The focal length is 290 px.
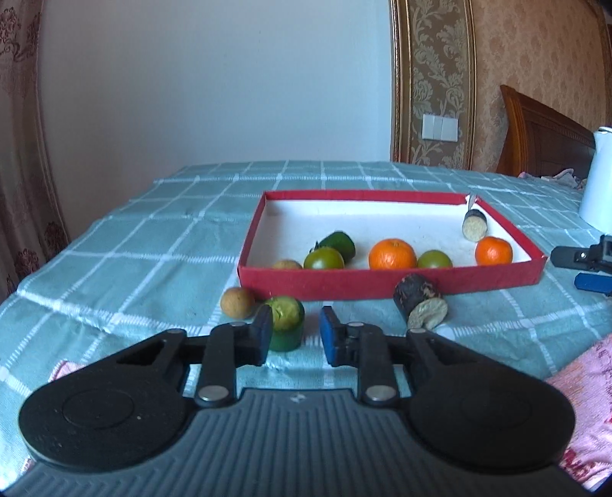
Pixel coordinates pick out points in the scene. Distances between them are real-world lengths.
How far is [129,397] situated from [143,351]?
2.8 centimetres

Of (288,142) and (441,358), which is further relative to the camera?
(288,142)

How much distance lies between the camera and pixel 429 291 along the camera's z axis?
19.2 centimetres

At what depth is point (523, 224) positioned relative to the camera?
36.9 cm

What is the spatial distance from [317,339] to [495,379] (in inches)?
5.94

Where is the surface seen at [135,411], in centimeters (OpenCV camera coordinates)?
(-3.6, 3.7, 4.7)

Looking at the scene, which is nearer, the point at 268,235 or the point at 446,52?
the point at 268,235

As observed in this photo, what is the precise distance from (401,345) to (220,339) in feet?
0.204

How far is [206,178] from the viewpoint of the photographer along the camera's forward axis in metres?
0.592

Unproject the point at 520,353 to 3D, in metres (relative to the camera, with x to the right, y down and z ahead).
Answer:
(0.174, 0.087, 0.159)

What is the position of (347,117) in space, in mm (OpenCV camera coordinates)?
(163, -416, 874)

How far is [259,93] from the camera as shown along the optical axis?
808 mm

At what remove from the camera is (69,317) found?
0.661ft

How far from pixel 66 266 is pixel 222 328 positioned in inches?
13.10

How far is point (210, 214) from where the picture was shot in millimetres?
409

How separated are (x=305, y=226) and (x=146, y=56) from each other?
0.822m

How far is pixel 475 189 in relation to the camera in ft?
1.744

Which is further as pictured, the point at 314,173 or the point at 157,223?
the point at 314,173

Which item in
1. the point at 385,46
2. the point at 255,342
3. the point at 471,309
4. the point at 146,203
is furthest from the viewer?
the point at 385,46

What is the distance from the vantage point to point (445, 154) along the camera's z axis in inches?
37.37

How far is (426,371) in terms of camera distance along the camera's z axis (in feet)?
0.226

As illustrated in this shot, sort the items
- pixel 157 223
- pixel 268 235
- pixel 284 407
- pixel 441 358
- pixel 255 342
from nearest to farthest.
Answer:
pixel 284 407
pixel 441 358
pixel 255 342
pixel 268 235
pixel 157 223

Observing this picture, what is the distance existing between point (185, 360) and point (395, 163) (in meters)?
0.724
